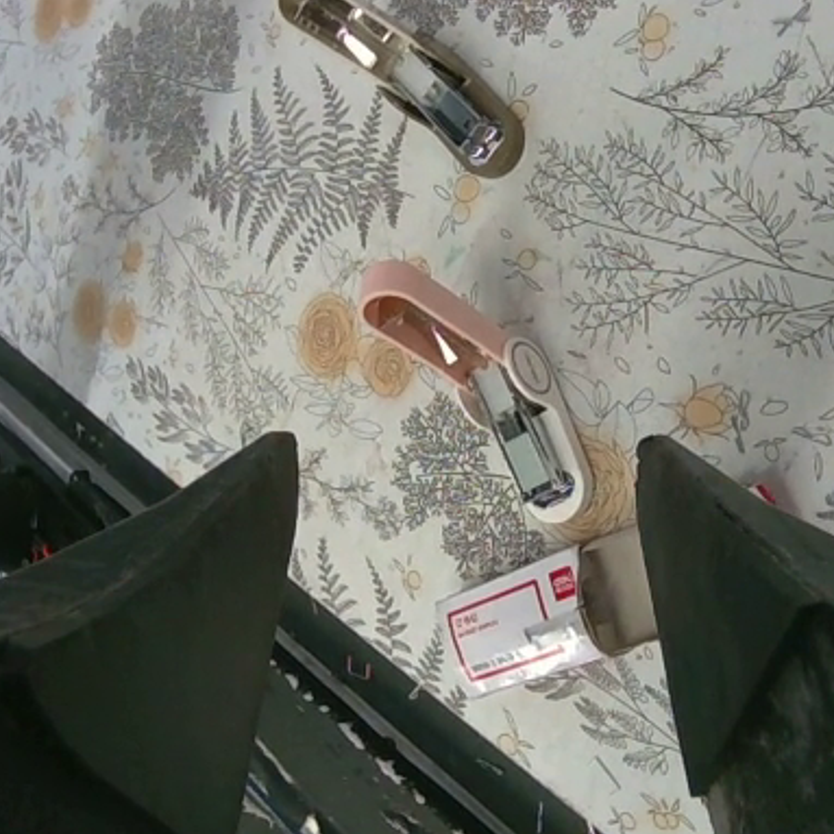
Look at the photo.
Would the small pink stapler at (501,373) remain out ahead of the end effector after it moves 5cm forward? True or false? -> True
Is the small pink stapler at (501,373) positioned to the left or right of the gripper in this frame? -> right
